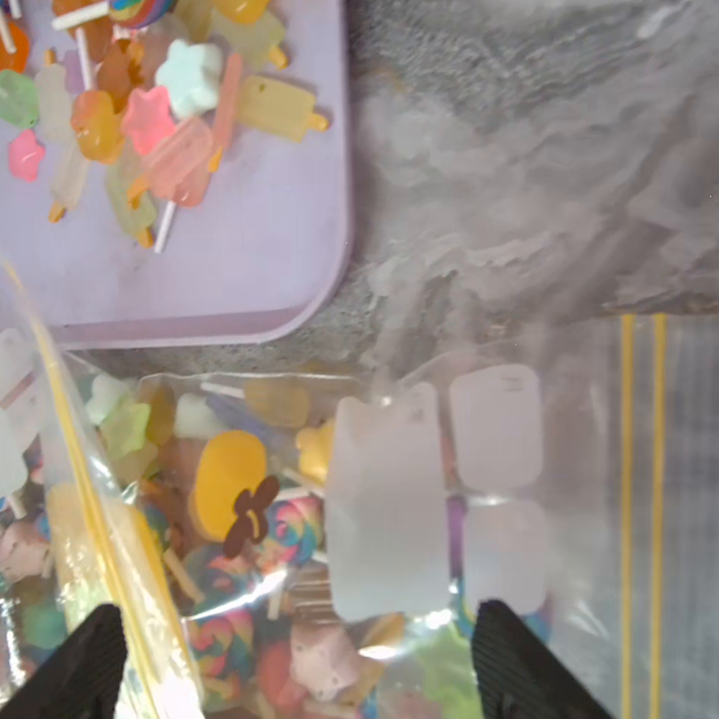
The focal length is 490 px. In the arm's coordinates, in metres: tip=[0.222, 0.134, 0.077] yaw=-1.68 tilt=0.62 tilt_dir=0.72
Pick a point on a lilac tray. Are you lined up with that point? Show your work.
Lilac tray: at (245, 274)
Spot straight below the gripper: (344, 571)
Gap right in the image ≈ -0.053 m
Gap up in the image ≈ 0.072 m
Image right, in the arm's axes = (cos(yaw), sin(yaw)) = (cos(-1.68), sin(-1.68)) = (-0.109, -0.994)
Image up, in the arm's axes = (-sin(yaw), cos(yaw)) = (0.994, -0.109)
Move = gap right * image right + gap up * image up = -0.053 * (-0.109, -0.994) + 0.072 * (0.994, -0.109) = (0.077, 0.045) m
Goal = tip + move = (0.222, 0.134) + (0.077, 0.045) = (0.299, 0.179) m
Length of the move = sqrt(0.077^2 + 0.045^2) = 0.089 m
Lined up (within 0.02 m)? 0.089 >= 0.02, so no
